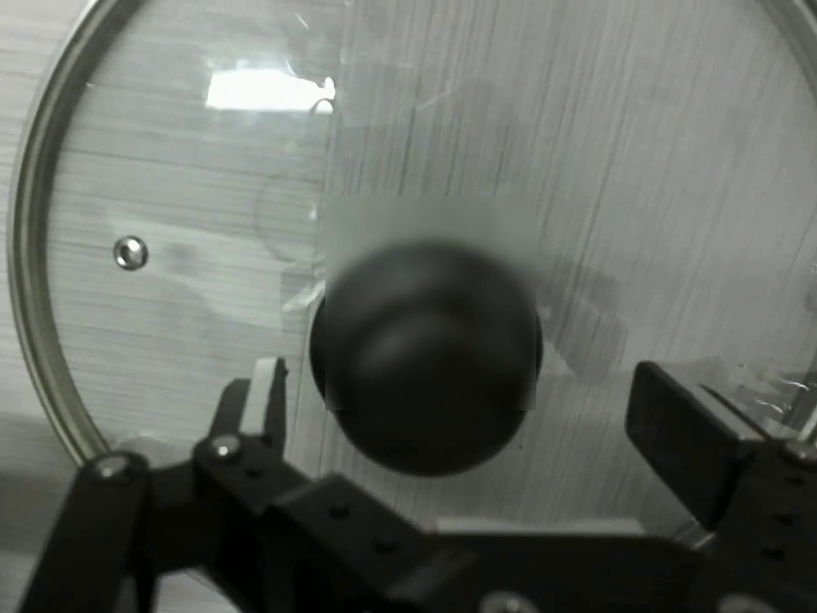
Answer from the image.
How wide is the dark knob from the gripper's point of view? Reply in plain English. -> I'd estimate 6 cm.
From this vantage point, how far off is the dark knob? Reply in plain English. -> 15 cm from the camera.
